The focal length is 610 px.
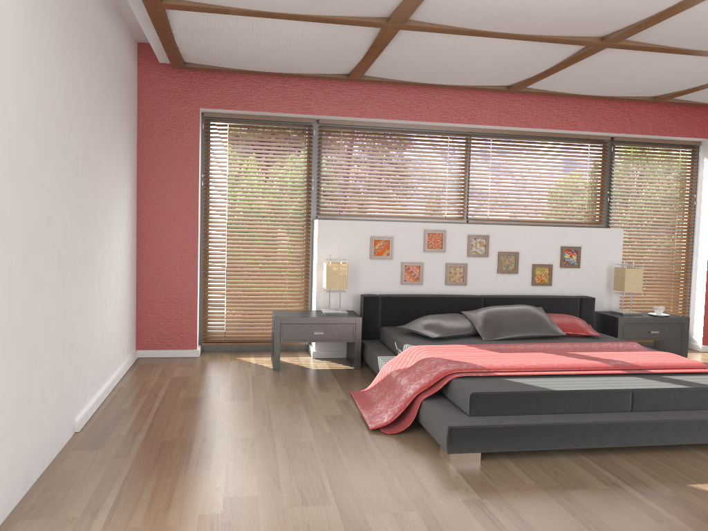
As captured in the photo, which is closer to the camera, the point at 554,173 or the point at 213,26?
the point at 213,26

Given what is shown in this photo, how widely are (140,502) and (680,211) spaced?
5762 millimetres

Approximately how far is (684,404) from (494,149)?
3142 millimetres

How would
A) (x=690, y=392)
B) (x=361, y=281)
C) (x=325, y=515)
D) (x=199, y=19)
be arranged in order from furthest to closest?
(x=361, y=281) > (x=199, y=19) > (x=690, y=392) > (x=325, y=515)

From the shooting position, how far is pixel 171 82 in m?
5.07

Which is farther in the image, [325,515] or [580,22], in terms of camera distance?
[580,22]

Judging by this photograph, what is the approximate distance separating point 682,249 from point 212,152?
4713mm

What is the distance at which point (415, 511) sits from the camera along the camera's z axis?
2.49 m

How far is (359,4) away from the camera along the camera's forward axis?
3.35 m

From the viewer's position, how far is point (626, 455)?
3175mm

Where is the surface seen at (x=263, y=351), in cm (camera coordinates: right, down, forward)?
(-82, 78, 554)

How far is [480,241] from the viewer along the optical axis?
5.53m

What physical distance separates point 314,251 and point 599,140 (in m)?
3.02

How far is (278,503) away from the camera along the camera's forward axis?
99.3 inches

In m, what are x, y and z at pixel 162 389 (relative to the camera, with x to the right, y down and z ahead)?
(-1.31, 0.85, 4.19)

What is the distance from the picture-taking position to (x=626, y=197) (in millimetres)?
6079

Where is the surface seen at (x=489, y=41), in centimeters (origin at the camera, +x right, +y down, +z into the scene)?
(87, -144, 395)

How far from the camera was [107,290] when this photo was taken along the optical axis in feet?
13.2

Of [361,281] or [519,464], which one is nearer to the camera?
[519,464]

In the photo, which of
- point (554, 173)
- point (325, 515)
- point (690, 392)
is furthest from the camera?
point (554, 173)

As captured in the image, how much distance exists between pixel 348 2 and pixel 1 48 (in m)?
1.76

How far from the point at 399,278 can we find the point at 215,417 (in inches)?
91.1

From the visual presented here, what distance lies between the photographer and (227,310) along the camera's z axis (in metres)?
5.43
